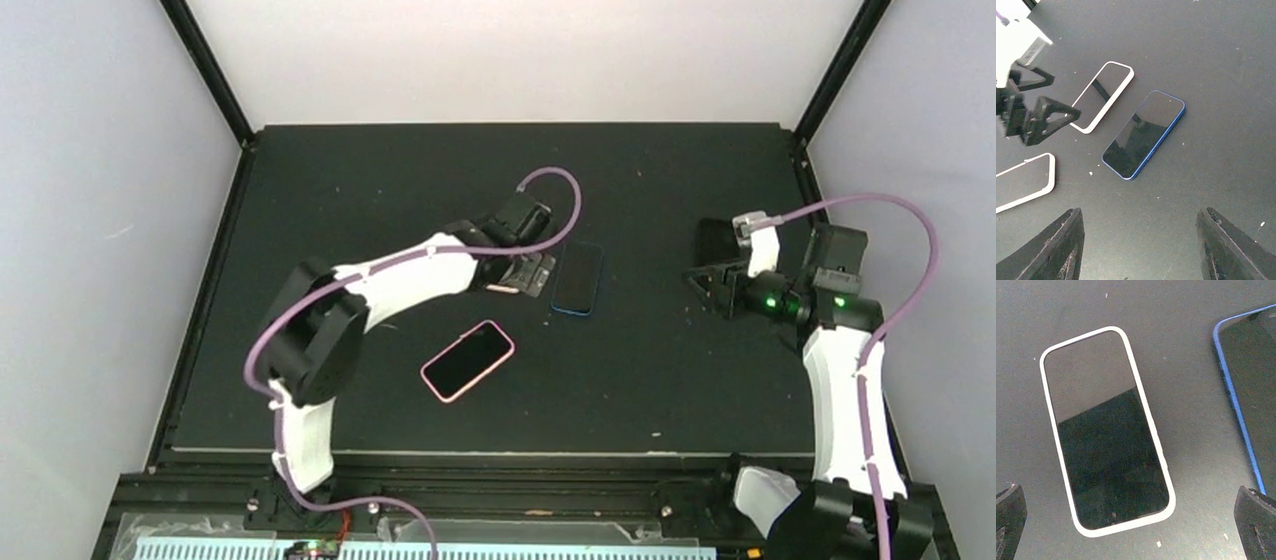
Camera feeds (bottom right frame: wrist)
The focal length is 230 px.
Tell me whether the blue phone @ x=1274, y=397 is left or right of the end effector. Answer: The blue phone @ x=1274, y=397? right.
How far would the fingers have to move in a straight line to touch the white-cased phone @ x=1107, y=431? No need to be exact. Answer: 8cm away.
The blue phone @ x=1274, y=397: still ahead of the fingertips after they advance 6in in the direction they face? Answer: No
